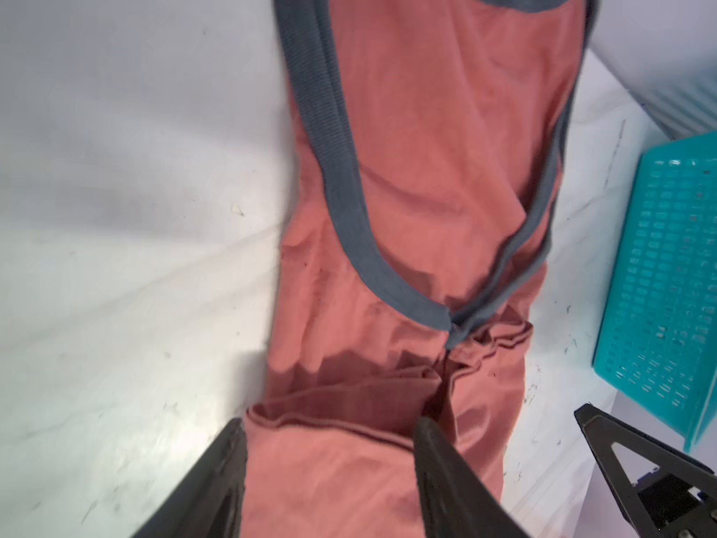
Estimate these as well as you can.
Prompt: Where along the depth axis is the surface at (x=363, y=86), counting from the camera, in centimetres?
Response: ~15.2cm

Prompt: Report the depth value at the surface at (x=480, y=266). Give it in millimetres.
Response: ~237mm

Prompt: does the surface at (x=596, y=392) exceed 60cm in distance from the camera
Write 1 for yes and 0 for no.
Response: 0

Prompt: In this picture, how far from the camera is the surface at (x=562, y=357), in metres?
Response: ~0.369m

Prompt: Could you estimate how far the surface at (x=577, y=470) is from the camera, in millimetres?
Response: ~489mm

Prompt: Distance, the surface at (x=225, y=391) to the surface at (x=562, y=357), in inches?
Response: ~14.8in

